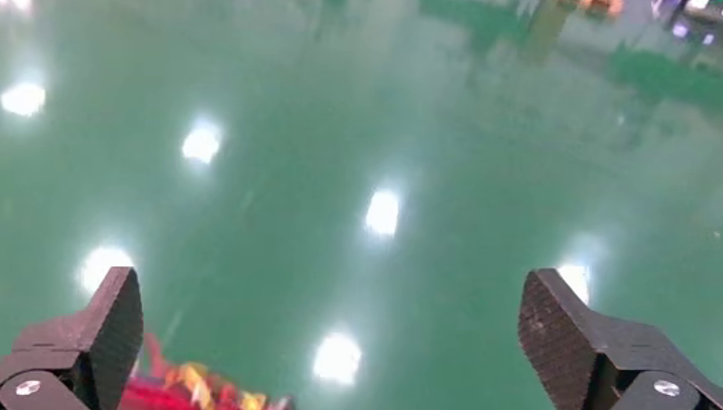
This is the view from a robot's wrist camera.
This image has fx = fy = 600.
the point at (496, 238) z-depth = 219 cm
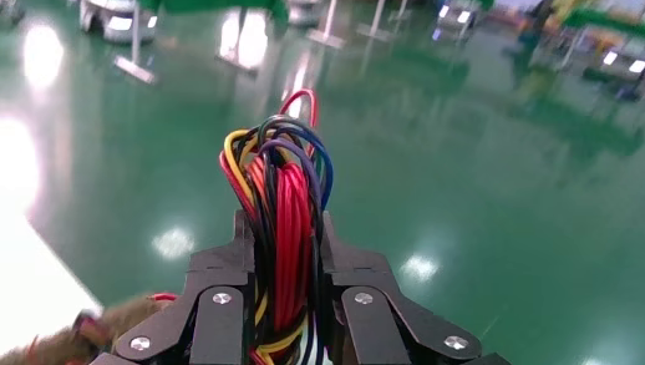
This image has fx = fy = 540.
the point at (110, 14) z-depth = 371 cm
